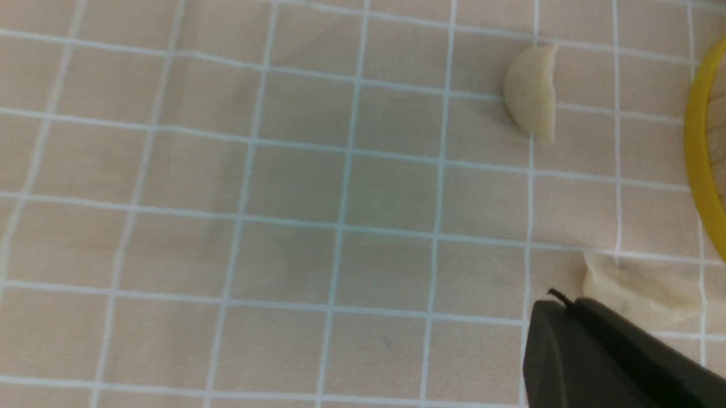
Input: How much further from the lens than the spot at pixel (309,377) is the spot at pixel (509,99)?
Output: Approximately 43 mm.
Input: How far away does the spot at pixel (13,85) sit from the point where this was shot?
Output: The depth is 242 mm.
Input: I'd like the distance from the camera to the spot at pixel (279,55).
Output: Maybe 264 mm.
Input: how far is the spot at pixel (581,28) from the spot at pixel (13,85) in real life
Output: I'd say 297 mm.
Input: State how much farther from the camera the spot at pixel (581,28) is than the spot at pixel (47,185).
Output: About 60 mm further away.
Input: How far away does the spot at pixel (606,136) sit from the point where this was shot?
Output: 281 mm from the camera.
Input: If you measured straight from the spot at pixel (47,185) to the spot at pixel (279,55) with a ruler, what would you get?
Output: About 125 mm apart.
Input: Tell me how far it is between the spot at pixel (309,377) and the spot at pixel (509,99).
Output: 176 mm or so.
